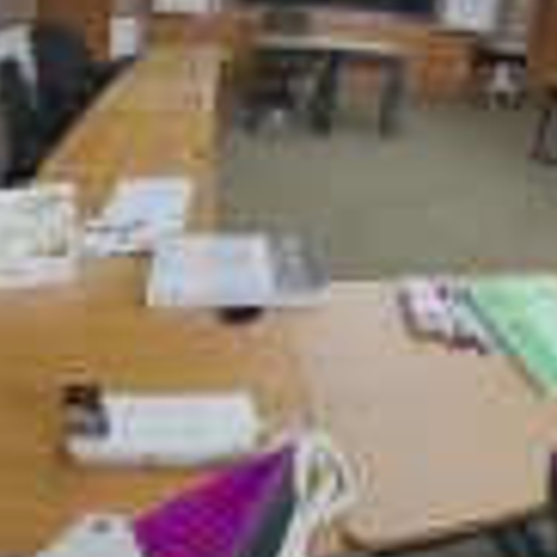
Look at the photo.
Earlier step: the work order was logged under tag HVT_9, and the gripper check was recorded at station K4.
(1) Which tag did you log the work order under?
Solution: The work order was logged under tag HVT_9.
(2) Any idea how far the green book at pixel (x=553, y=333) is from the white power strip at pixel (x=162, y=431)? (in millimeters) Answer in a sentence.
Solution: From the green book at pixel (x=553, y=333) to the white power strip at pixel (x=162, y=431) it is 612 millimetres.
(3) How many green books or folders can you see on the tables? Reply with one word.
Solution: One
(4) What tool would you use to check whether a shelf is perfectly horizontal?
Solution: A spirit level.
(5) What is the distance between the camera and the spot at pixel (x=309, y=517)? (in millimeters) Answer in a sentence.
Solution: The spot at pixel (x=309, y=517) lies at roughly 506 millimetres from the camera.
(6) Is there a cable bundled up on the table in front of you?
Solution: Yes, a white one.
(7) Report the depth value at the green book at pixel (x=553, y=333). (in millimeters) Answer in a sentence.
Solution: In this image, the depth of the green book at pixel (x=553, y=333) is roughly 777 millimetres.
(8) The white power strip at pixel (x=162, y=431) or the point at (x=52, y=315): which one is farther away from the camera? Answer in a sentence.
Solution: Of the pair the white power strip at pixel (x=162, y=431) and the point at (x=52, y=315), the one farther out is the point at (x=52, y=315).
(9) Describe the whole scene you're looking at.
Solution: I'm looking across wooden tables in what seems to be a classroom or meeting room, with a power strip, books, papers and markers on the nearest ones. A long row of tables with dark chairs runs along the left. Another desk stands at the back on a greyish-green carpet, near a wood-panelled wall.
